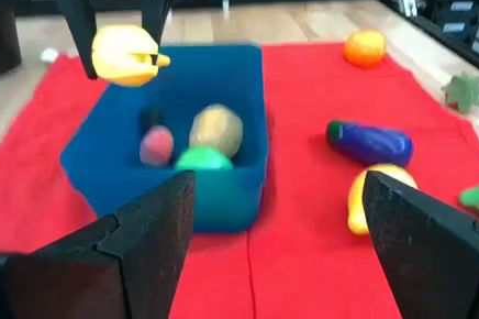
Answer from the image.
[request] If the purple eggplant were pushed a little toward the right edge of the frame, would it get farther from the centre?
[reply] yes
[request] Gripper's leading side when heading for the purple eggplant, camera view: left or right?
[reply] right
